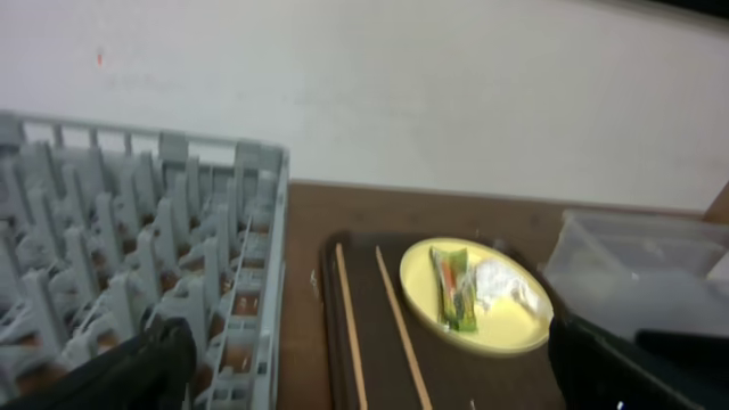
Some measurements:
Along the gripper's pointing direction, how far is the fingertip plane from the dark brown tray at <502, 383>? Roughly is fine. Estimated 17 cm.
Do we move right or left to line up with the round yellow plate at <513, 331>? I'm going with right.
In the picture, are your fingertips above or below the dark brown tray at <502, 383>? The fingertips appear above the dark brown tray at <502, 383> in the picture.
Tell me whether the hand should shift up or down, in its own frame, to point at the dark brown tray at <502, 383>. Move the gripper down.
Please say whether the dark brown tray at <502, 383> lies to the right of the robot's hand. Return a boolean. true
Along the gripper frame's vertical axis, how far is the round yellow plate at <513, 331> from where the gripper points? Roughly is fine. Shift 23 cm down.
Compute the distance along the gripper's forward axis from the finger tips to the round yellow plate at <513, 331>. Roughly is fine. 24 cm along the approach axis.
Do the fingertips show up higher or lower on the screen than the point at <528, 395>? In the picture, the fingertips appear higher than the point at <528, 395>.
